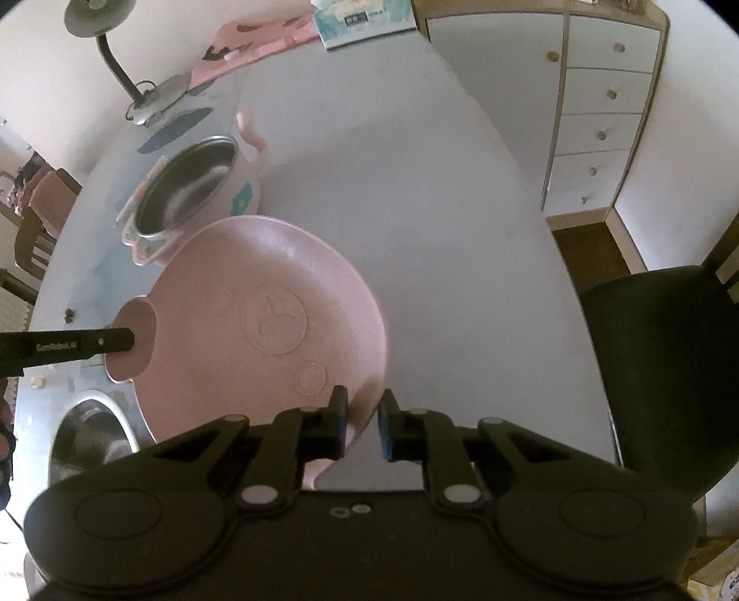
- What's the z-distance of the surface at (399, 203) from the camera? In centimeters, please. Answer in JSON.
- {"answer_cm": 28.0}
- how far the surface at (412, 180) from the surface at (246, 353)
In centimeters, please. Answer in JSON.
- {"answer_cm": 20.3}
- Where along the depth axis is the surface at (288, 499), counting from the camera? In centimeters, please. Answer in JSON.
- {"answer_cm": 5.4}
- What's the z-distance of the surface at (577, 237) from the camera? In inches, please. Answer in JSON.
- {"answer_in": 39.8}
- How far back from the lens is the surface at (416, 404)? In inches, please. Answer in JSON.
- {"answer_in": 8.3}
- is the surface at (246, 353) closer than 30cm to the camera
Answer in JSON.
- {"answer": true}
